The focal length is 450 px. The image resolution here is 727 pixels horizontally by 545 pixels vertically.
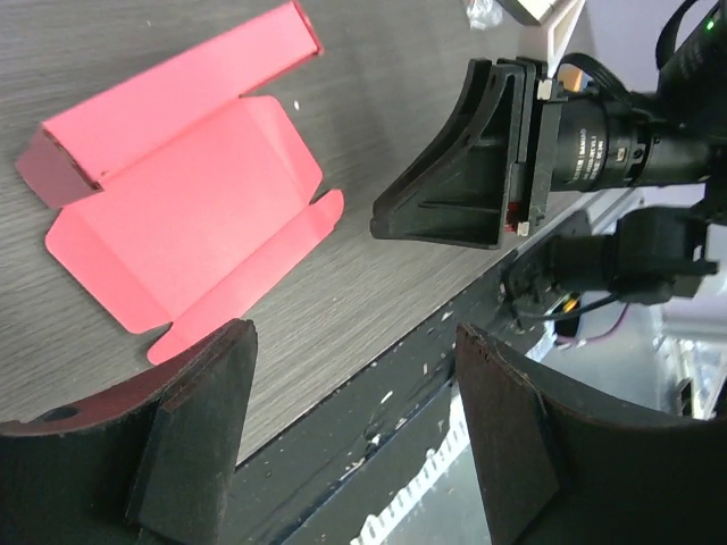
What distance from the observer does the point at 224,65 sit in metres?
0.179

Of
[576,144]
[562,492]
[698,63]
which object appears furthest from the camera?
[576,144]

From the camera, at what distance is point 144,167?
234 mm

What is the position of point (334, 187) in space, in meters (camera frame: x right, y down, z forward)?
(-0.021, -0.061, 0.315)

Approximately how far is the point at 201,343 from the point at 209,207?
156mm

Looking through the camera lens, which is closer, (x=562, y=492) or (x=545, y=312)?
(x=562, y=492)

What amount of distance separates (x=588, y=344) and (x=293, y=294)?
0.440 meters

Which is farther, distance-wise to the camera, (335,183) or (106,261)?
(335,183)

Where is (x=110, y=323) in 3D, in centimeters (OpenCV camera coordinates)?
(-12.9, 2.4, 22.5)

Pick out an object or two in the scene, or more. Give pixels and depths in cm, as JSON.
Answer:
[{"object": "paper box", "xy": [182, 210], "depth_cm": 24.7}]

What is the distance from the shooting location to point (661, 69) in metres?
0.238

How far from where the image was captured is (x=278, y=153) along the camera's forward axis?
286 mm

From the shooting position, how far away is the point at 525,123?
0.230m

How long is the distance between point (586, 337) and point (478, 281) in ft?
0.787

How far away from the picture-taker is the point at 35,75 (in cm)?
20.5

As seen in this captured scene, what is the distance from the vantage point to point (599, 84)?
25.2 centimetres

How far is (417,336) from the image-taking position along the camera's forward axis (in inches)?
14.48

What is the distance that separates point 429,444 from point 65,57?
35.4 centimetres
